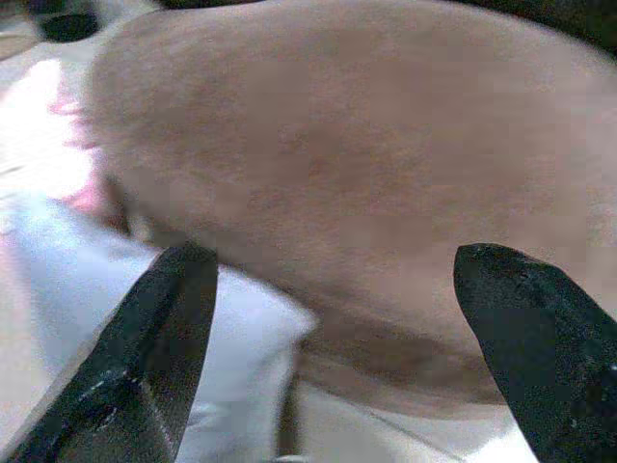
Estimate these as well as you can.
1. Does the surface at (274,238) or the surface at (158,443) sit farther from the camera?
the surface at (274,238)
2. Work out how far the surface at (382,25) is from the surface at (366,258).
299 mm
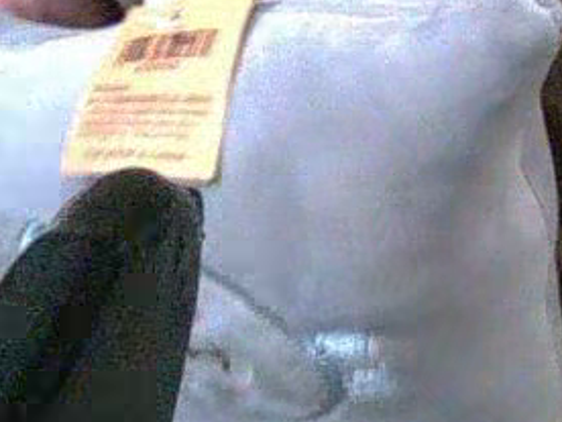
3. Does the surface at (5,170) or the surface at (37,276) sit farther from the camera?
the surface at (5,170)
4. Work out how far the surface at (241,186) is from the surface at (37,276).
107 mm
